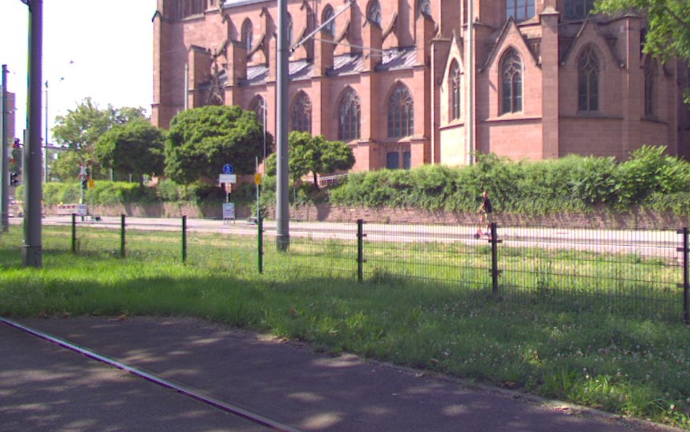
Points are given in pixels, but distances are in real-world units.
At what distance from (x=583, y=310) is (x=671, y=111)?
38.9m

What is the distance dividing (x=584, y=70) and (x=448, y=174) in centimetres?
1078

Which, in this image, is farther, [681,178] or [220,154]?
[220,154]

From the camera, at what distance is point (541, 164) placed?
1329 inches

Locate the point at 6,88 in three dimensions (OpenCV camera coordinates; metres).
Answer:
(-14.87, -5.53, 32.89)

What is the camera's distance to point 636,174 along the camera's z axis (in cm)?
2997

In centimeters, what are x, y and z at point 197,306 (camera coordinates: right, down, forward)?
(-185, 111, 932)

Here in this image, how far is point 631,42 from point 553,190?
12977 mm

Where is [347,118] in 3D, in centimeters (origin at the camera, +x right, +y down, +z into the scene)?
(32, -814, 6110)

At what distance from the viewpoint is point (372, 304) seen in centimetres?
964

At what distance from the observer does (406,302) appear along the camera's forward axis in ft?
31.3

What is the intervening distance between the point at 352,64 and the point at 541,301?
186 ft

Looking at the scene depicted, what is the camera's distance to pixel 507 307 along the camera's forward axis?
29.1 feet

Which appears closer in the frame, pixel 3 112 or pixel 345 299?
pixel 345 299

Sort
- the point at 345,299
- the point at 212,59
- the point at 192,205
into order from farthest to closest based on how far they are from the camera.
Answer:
the point at 212,59
the point at 192,205
the point at 345,299

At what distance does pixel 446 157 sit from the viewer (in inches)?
1810

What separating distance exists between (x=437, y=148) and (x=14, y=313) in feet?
128

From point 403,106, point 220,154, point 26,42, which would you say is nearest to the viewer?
point 26,42

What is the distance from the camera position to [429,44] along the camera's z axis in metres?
56.5

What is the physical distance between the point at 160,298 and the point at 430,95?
48.0 m

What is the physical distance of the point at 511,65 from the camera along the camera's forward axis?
41424 mm

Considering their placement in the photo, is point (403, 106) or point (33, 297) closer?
point (33, 297)

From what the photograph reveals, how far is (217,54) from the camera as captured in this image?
72865mm
